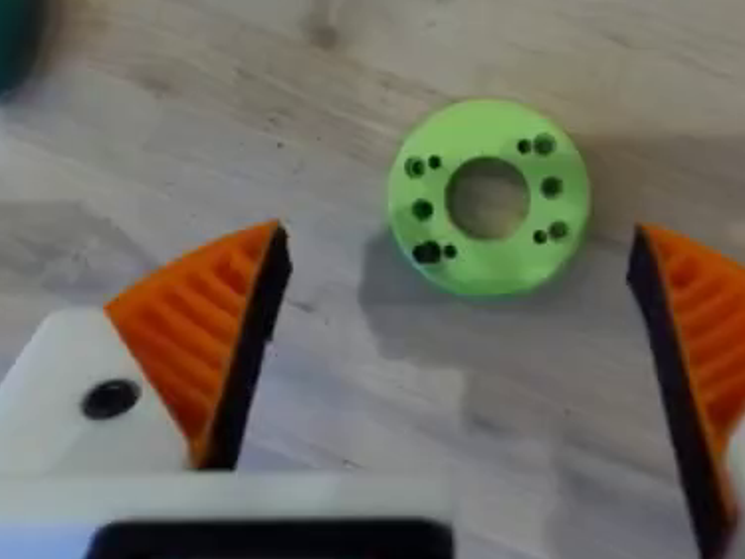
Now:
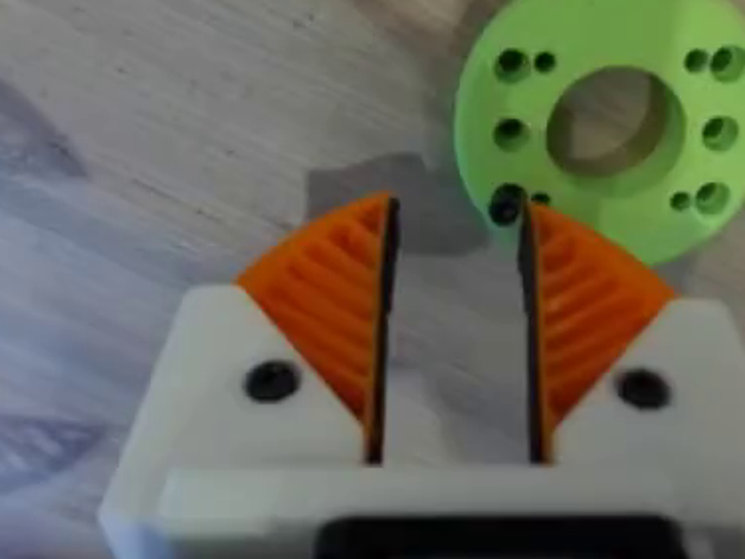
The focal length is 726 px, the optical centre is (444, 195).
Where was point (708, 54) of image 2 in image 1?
[530, 141]
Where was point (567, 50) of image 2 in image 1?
[446, 152]
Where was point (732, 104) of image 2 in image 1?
[554, 168]
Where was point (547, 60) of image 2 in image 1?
[436, 160]
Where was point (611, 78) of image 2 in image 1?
[487, 172]
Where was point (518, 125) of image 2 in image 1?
[428, 205]
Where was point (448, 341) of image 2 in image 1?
[418, 374]
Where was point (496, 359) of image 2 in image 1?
[454, 383]
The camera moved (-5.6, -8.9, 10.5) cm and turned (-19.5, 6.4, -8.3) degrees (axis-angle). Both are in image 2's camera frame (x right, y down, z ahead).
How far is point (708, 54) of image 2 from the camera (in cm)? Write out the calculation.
Same point in image 1: (530, 141)
Lens distortion: small
Without the rotation = (530, 141) rotated by (19.5, -6.4, 8.3) degrees = (478, -114)
Disparity in x = 478 - 708 = -230 px
Pixels from centre = 478 - 444 = 34 px
Depth = (focal length * move right - pixels from centre * move ahead) / disparity = (726 * (-5.6) - 34 * 10.5) / (-230) = (-4065.6 - 357) / (-230) = -4422.6 / (-230) = 19.2 cm
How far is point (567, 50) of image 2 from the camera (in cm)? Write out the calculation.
Same point in image 1: (446, 152)
Lens distortion: small
Without the rotation = (446, 152) rotated by (19.5, -6.4, 8.3) degrees = (387, -117)
Disparity in x = 387 - 567 = -180 px
Pixels from centre = 387 - 444 = -57 px
Depth = (focal length * move right - pixels from centre * move ahead) / disparity = (726 * (-5.6) - (-57) * 10.5) / (-180) = (-4065.6 - (-598.5)) / (-180) = -3467.1 / (-180) = 19.3 cm
